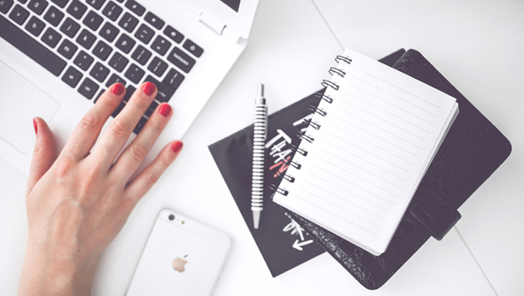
Q1. How far is the striped pen @ [258, 154] away from the black paper card @ [238, 180]?
A1. 3.6 cm

Q2. the notebook cover @ [434, 188], width
A2. 14.5 cm

Q3. What's the striped pen's width?
A3. 1.0 cm

Q4. i wonder if the spiral notebook @ [365, 151] is wider than 20 cm
True or false?
A4. False

Q5. What's the physical length of the striped pen?
A5. 13.5 cm

Q6. Where along the depth axis is the striped pen, counting from the camera?
A6. 33.9 cm

